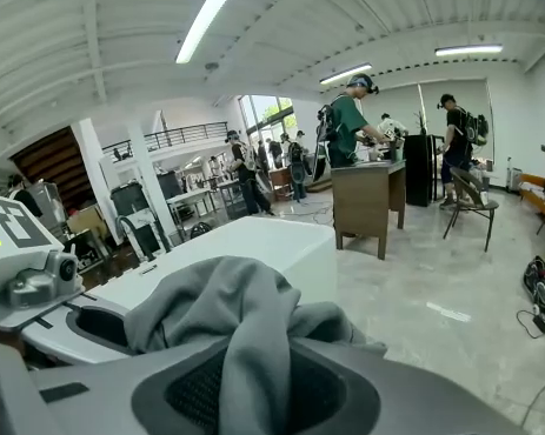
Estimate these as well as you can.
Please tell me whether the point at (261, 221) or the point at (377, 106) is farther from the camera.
The point at (377, 106)
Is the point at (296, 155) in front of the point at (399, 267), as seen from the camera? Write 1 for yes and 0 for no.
0
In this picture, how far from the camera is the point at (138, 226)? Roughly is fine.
~2.1 m
